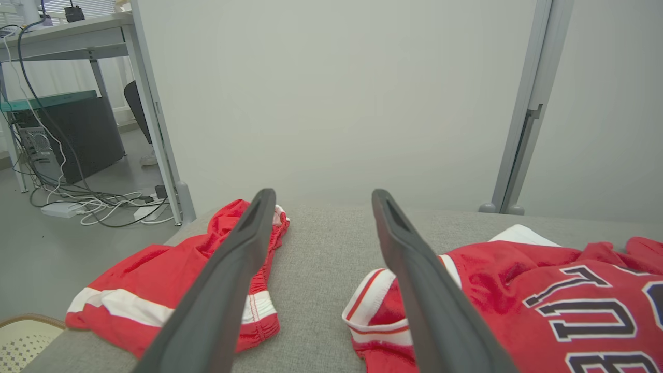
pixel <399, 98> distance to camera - 0.627 meters
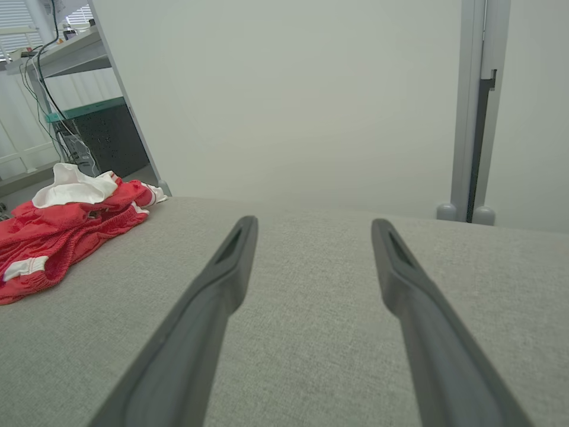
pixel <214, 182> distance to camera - 0.973 meters
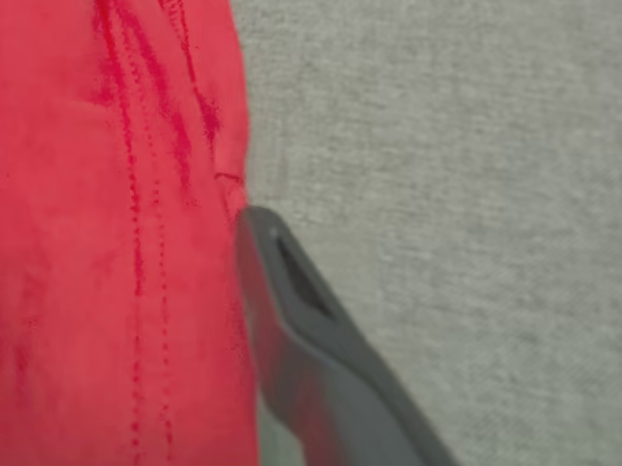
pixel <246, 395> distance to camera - 0.115 meters
